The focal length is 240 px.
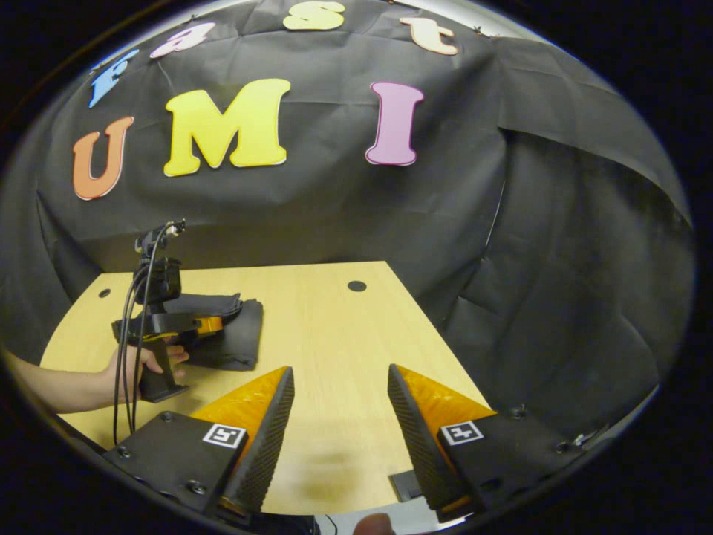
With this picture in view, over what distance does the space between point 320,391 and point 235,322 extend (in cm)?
25.0

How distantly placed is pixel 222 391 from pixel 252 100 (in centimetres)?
78.7

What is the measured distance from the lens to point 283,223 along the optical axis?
66.7 centimetres

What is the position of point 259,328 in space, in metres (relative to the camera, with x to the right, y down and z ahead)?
(-0.210, 0.150, 0.474)

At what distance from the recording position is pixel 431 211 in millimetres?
738

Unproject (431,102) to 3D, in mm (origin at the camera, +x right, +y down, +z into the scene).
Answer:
(237, -562, 531)

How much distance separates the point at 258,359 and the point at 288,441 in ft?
0.67

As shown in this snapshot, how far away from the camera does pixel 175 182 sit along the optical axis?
51.9 centimetres

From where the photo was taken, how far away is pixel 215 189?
0.56 meters

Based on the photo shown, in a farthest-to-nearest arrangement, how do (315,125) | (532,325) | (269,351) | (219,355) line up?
(532,325)
(315,125)
(269,351)
(219,355)

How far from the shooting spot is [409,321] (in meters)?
0.55

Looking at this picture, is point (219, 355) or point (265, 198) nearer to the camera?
point (219, 355)

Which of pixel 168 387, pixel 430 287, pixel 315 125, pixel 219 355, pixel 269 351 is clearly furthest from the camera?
pixel 430 287

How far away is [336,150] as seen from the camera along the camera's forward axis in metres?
0.57

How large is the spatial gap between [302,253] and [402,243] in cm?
33.0

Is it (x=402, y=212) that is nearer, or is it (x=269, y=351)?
(x=269, y=351)

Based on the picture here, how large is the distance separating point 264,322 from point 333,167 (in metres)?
0.49

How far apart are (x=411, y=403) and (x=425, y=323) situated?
0.47 metres

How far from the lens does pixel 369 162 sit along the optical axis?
0.61 m

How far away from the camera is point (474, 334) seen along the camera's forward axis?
86.4cm

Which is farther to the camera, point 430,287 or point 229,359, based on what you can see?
point 430,287

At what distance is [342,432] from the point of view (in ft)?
0.95

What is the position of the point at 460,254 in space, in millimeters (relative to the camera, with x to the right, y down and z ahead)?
(389, -56, 833)
